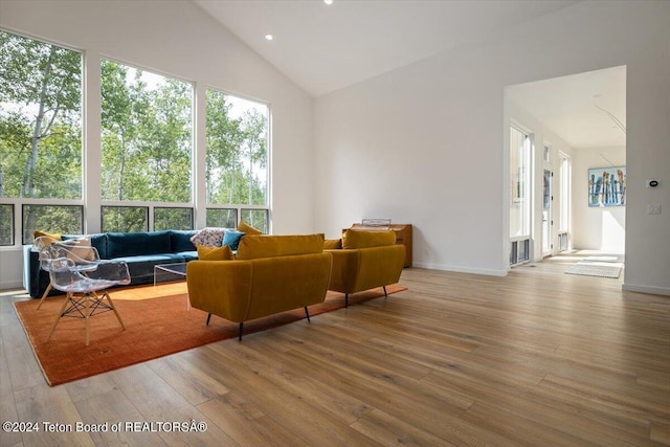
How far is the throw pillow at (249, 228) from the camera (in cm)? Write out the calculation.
Endpoints: (238, 223), (261, 234)
Physical size ≈ 29.2 cm
Size in pixels = √((261 − 238)² + (234 − 223)²) = 25 px
Focal length ≈ 370 px
Depth = focal length × physical size / size in pixels = 370 × 29.2 / 25 = 432.2 cm
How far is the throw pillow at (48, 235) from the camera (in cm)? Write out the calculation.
Endpoints: (33, 234), (61, 236)
Physical size ≈ 35.5 cm
Size in pixels = √((61 − 33)² + (236 − 234)²) = 28 px
Depth = focal length × physical size / size in pixels = 370 × 35.5 / 28 = 469.1 cm
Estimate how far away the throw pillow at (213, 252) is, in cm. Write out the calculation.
Endpoints: (197, 252), (233, 253)
Physical size ≈ 29.5 cm
Size in pixels = √((233 − 197)² + (253 − 252)²) = 36 px
Depth = focal length × physical size / size in pixels = 370 × 29.5 / 36 = 303.2 cm
